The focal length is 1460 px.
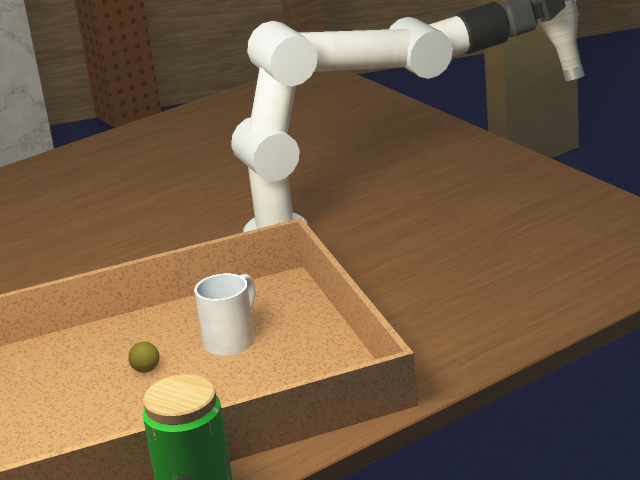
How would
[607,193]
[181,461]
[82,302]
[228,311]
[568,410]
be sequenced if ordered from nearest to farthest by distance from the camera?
[181,461] < [228,311] < [82,302] < [607,193] < [568,410]

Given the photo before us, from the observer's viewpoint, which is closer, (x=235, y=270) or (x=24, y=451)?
(x=24, y=451)

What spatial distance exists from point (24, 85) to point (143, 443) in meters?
2.268

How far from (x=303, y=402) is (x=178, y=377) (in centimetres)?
16.8

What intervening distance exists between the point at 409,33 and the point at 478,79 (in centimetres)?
258.8

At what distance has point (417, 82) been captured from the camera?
4701 mm

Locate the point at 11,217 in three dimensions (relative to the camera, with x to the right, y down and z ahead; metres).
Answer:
(-0.490, -0.036, 2.325)

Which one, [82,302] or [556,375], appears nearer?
[82,302]

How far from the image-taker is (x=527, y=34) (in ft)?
12.750

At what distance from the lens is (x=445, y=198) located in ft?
7.319

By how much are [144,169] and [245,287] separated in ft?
2.038

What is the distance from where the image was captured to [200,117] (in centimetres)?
260.9

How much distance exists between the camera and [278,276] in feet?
6.765

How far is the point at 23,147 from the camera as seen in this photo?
149.88 inches

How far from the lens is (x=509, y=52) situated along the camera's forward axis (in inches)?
152.42

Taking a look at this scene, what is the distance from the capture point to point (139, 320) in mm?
1993

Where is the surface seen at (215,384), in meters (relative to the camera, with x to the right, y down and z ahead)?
(-0.131, 0.181, 1.834)
